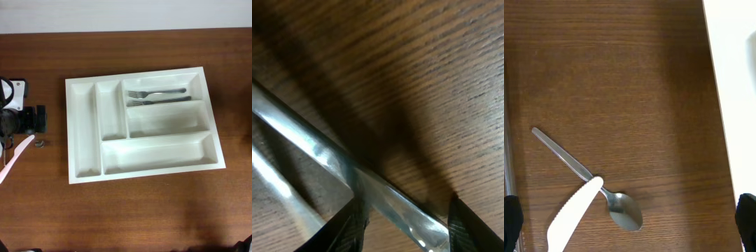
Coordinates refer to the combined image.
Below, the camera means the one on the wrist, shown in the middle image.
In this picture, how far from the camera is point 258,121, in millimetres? 81 millimeters.
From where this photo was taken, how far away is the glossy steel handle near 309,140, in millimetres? 82 millimeters.
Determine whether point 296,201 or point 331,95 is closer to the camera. Point 331,95.
